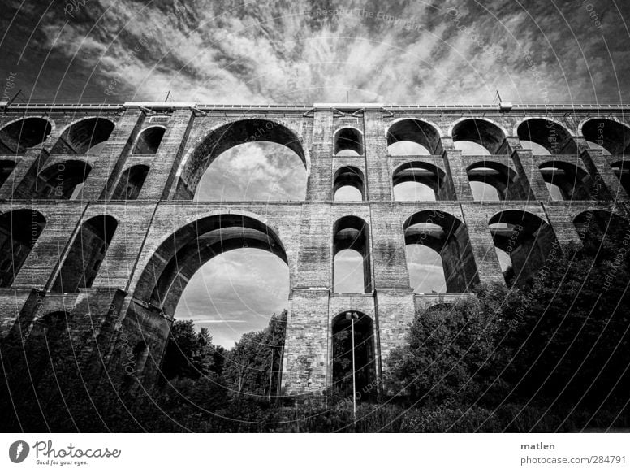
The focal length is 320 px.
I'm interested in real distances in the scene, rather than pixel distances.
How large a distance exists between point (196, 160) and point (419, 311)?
20879mm

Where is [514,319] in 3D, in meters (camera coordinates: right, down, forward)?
(7.91, 3.30, 12.60)

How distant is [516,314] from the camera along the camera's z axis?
12.7m

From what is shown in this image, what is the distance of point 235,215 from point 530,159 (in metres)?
22.0

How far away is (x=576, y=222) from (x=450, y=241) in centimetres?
827

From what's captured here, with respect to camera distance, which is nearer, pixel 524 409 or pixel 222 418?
pixel 524 409

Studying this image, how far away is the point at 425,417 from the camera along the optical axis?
10.2 meters

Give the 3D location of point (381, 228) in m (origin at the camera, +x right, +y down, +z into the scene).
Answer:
(4.35, -0.50, 20.69)

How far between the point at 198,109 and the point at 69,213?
499 inches

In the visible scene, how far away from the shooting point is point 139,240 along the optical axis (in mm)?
20541

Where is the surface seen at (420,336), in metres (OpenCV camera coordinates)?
(4.91, 4.64, 14.86)

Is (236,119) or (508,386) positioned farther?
(236,119)

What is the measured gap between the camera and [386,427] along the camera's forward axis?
10070mm

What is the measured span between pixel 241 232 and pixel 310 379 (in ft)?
43.2

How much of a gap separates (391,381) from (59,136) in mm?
31319

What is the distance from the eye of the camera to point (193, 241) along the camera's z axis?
24.8m

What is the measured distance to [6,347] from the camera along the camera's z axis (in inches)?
521

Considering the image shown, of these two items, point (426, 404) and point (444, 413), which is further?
point (426, 404)

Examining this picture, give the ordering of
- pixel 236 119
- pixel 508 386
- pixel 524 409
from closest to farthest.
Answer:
pixel 524 409 < pixel 508 386 < pixel 236 119

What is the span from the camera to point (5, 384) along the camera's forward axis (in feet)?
31.9

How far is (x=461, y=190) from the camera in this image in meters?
22.7

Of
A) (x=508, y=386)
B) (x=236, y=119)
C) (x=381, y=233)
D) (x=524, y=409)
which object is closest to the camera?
(x=524, y=409)

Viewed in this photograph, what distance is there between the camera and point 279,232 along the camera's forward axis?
2136cm
